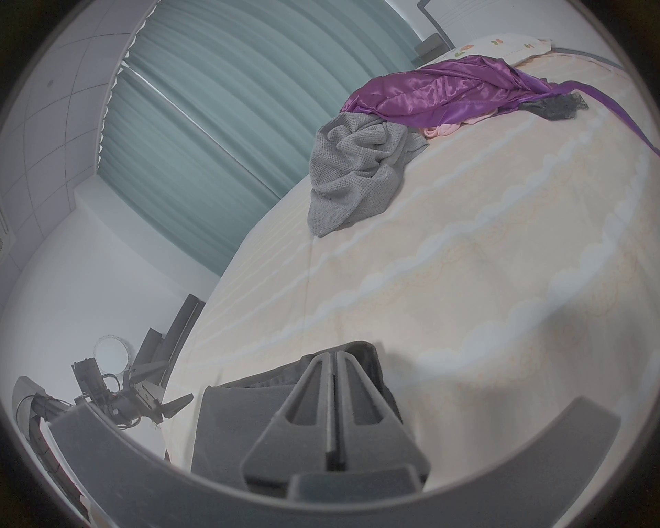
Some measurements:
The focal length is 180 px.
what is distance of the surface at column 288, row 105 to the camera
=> 1008 millimeters.
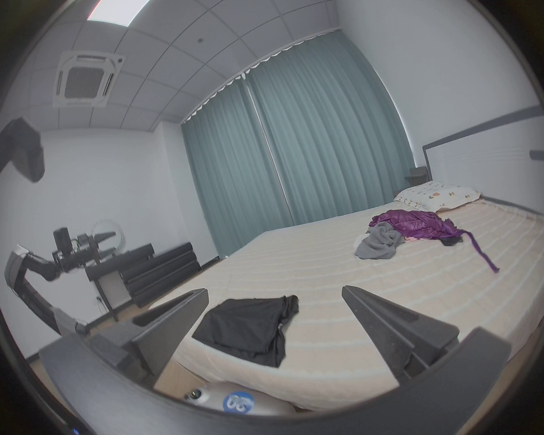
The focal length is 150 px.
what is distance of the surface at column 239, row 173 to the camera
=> 2155 millimeters.
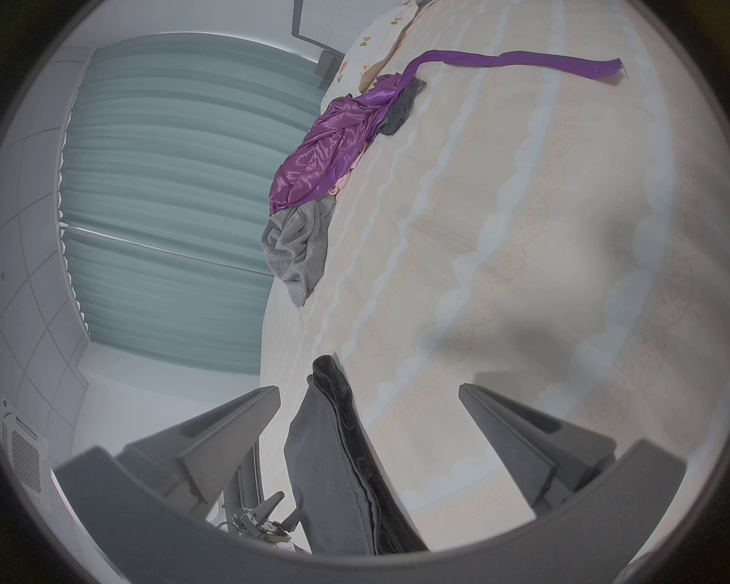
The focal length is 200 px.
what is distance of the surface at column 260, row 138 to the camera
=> 1036 millimeters.
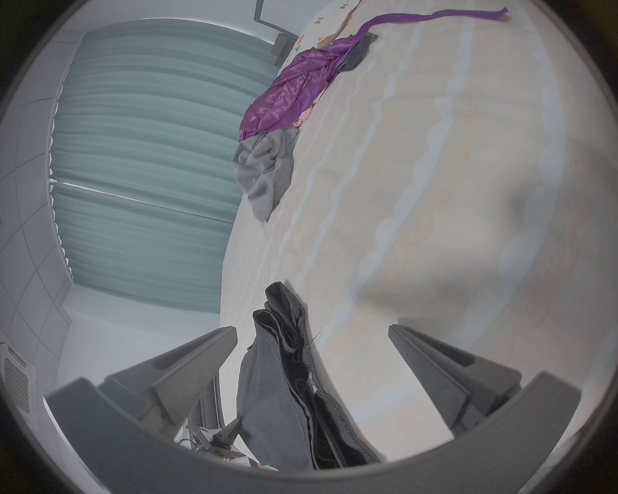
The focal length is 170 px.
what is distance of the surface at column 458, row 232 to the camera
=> 73 millimeters.
